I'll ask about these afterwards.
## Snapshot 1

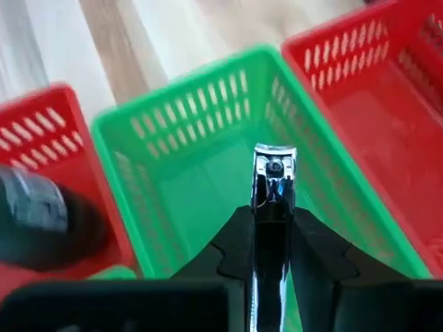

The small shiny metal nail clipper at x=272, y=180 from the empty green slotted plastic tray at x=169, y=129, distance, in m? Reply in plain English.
The empty green slotted plastic tray at x=169, y=129 lies at a distance from the small shiny metal nail clipper at x=272, y=180 of about 0.107 meters.

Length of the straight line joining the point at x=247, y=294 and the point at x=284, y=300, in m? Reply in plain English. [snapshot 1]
The straight-line distance between the point at x=247, y=294 and the point at x=284, y=300 is 0.046 meters.

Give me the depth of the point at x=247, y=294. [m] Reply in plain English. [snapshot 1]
From the lens, the point at x=247, y=294 is about 0.065 meters away.

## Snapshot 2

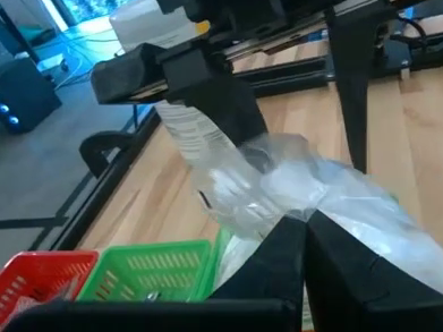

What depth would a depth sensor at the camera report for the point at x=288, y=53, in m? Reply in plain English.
The point at x=288, y=53 is at a depth of 0.695 meters.

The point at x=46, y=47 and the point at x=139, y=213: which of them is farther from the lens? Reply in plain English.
For the point at x=46, y=47 versus the point at x=139, y=213, the deeper object is the point at x=46, y=47.

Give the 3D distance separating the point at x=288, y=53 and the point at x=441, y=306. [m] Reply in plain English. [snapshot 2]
Between the point at x=288, y=53 and the point at x=441, y=306, the distance is 0.708 meters.

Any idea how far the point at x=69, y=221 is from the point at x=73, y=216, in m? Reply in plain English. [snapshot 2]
Taking depth into account, the point at x=69, y=221 and the point at x=73, y=216 are 0.010 meters apart.

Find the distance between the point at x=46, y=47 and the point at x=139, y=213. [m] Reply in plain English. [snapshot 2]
Going straight from the point at x=46, y=47 to the point at x=139, y=213 covers 5.077 meters.

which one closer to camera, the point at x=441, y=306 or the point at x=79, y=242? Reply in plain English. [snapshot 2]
Of the two, the point at x=441, y=306 and the point at x=79, y=242, the one nearest the camera is the point at x=441, y=306.

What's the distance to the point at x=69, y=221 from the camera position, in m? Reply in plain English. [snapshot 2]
The point at x=69, y=221 lies at roughly 0.501 meters from the camera.

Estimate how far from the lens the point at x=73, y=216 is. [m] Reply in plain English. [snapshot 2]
The camera is separated from the point at x=73, y=216 by 0.510 meters.

